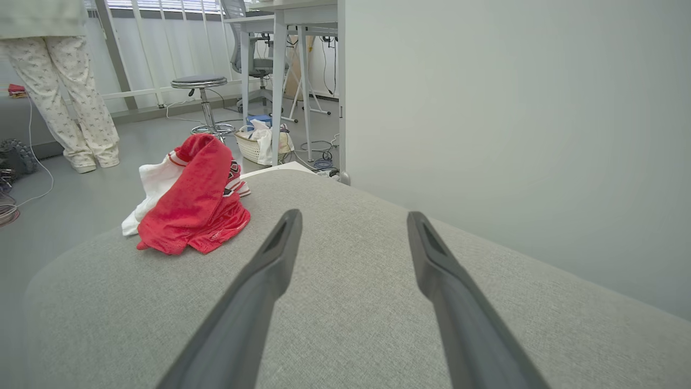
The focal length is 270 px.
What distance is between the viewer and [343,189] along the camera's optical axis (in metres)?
0.549

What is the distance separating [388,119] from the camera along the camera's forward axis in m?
0.699

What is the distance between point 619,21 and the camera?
357 mm

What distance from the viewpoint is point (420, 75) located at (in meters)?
0.594

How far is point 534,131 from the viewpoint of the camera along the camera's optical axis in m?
0.485

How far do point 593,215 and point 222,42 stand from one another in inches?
137.12

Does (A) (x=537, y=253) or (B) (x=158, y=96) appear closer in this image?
(A) (x=537, y=253)

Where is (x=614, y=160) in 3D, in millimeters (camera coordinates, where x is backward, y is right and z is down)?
(-421, 446, -55)

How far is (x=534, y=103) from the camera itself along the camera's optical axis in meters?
0.469

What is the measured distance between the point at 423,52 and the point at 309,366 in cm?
60.4

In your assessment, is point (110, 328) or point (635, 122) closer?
point (110, 328)

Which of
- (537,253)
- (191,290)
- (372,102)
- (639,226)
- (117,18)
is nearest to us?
(191,290)

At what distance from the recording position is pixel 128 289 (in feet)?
1.045

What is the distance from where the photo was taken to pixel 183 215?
373mm

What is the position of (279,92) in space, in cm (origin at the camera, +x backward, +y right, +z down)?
(-120.6, -29.7, -46.2)

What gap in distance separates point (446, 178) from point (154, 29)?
3103mm

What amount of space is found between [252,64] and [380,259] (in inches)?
105.55
